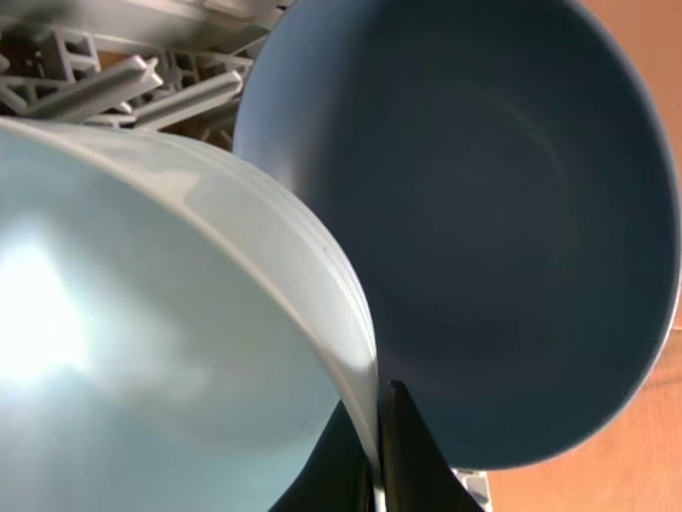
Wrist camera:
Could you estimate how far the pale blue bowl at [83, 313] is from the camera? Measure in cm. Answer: Somewhere near 13.7 centimeters.
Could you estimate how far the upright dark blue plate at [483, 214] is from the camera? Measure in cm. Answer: Somewhere near 19.7 centimeters.
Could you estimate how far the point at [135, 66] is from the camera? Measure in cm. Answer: Somewhere near 17.5 centimeters.
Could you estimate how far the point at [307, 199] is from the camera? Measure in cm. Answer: Somewhere near 24.1 centimeters.
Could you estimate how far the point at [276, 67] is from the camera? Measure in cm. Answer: Somewhere near 21.0 centimeters.
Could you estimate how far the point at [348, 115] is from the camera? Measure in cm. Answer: Somewhere near 21.8 centimeters.
